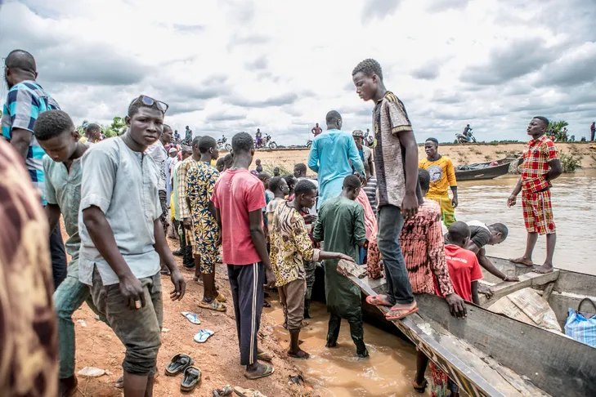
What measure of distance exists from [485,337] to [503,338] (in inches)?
5.4

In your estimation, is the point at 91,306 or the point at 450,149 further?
the point at 450,149

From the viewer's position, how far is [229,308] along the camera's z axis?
15.8 ft

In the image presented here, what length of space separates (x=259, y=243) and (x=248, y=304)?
0.55m

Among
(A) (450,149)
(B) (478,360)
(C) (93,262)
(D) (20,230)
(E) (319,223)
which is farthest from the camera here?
(A) (450,149)

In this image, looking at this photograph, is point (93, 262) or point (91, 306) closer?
point (93, 262)

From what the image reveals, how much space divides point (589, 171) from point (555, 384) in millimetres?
38426

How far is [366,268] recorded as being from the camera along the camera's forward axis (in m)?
3.92

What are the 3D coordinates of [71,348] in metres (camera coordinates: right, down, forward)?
(-1.43, 0.95, 2.38)

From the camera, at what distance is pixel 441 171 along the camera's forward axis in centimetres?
591

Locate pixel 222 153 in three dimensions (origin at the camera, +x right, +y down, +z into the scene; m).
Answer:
(-5.02, -3.03, 25.08)

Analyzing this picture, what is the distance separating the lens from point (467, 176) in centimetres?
2580

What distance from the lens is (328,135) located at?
5051mm

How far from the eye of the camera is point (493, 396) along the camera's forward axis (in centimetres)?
215

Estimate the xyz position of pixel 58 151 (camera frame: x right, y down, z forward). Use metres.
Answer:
(-1.42, -0.28, 2.23)

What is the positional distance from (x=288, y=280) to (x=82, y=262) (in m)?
2.29

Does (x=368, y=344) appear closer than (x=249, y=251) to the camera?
No

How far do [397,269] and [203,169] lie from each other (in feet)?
8.89

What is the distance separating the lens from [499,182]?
25656mm

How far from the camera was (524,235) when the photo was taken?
11531mm

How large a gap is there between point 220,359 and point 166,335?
59 centimetres

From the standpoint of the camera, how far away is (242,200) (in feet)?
10.5

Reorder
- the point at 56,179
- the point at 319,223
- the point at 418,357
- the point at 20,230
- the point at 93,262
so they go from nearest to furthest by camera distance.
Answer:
the point at 20,230, the point at 93,262, the point at 56,179, the point at 418,357, the point at 319,223
